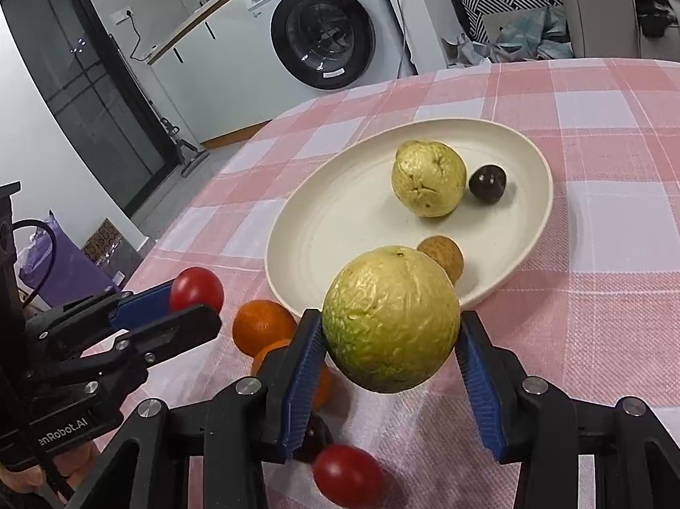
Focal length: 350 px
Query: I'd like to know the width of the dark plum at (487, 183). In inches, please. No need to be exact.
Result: I'd estimate 1in.
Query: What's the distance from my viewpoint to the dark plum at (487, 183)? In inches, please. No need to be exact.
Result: Looks like 8in.
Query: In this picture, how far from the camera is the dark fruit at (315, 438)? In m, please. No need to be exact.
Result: 0.13m or so.
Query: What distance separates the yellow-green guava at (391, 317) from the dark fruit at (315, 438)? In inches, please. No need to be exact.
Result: Just about 3in.
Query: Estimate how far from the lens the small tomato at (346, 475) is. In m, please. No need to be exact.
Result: Depth: 0.11m.
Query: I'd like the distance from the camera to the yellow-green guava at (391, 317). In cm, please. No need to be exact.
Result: Close to 10cm.
